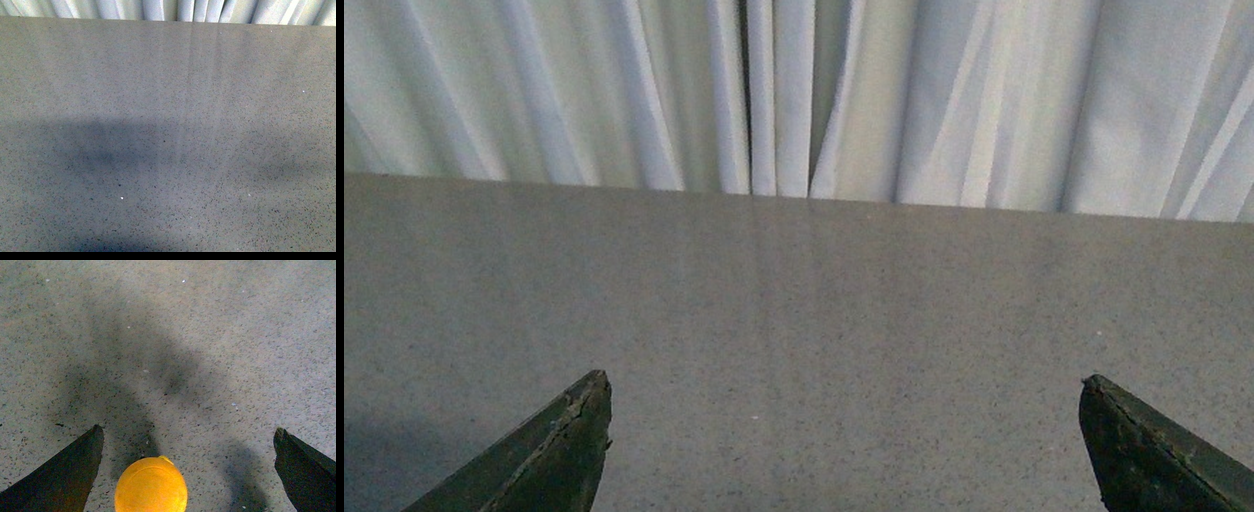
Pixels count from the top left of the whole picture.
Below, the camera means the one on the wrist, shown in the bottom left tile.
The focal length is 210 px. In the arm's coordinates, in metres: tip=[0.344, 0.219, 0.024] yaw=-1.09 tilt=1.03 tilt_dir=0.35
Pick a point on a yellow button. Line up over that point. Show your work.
Yellow button: pixel (151, 484)
Going straight down, the gripper lands at: (154, 461)
Gap right in the image ≈ -0.014 m
Gap up in the image ≈ -0.022 m
Image right, in the arm's axes = (cos(yaw), sin(yaw)) = (cos(-1.09), sin(-1.09)) = (0.462, -0.887)
Image up, in the arm's axes = (-sin(yaw), cos(yaw)) = (0.887, 0.462)
Move = gap right × image right + gap up × image up = -0.014 × (0.462, -0.887) + (-0.022) × (0.887, 0.462) = (-0.026, 0.002) m
Goal = tip + move = (0.344, 0.219) + (-0.026, 0.002) = (0.318, 0.221) m
Distance to move = √((-0.026)² + 0.002²) = 0.026 m
Already lined up (within 0.02 m)? 0.026 ≥ 0.02, so no
